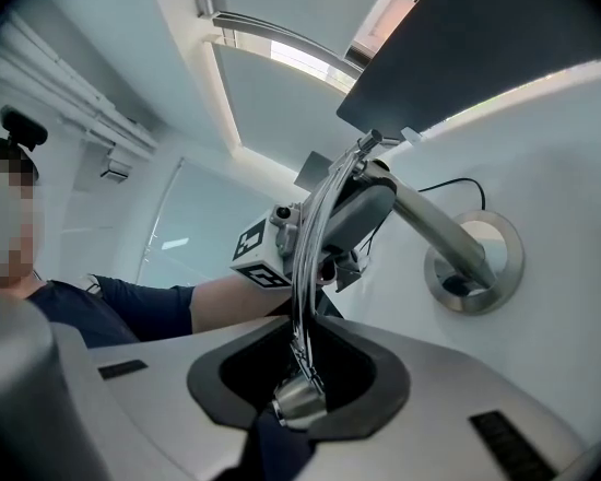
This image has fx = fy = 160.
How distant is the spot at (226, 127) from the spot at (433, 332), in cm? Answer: about 175cm
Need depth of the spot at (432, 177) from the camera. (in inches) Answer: about 13in
